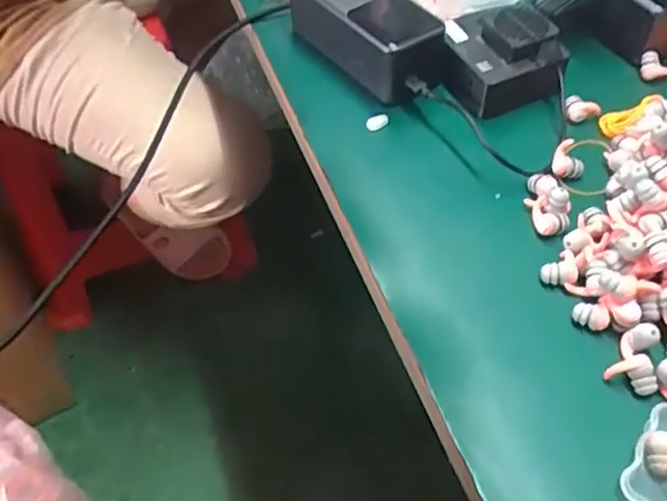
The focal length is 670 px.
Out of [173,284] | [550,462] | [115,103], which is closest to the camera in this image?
[550,462]

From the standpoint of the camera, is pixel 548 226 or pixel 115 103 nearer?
pixel 548 226

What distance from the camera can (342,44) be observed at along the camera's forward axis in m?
0.48

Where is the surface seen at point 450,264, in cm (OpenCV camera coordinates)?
(6.8, 0.8, 38.4)

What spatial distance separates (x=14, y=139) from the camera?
1.30 meters

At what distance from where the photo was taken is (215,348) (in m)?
1.17

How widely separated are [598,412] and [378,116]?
0.781 feet

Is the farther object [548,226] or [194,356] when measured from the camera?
[194,356]

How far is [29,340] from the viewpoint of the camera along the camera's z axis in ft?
3.74

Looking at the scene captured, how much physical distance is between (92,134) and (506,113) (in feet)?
1.53

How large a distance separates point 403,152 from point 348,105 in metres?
0.06

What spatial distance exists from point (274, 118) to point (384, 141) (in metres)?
0.95

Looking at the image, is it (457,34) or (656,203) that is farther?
(457,34)

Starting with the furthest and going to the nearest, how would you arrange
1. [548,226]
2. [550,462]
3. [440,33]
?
1. [440,33]
2. [548,226]
3. [550,462]

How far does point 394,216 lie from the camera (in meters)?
0.40

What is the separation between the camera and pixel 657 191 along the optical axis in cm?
36.0

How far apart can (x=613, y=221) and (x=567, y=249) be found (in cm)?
2.9

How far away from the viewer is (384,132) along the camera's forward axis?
0.46 m

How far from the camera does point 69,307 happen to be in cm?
120.5

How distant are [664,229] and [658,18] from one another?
0.19 metres

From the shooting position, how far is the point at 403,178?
1.396 feet

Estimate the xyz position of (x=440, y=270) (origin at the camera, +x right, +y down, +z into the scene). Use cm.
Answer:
(6.2, 1.1, 38.0)

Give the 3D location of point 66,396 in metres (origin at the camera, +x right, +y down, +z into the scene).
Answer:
(-0.445, 0.243, 1.138)
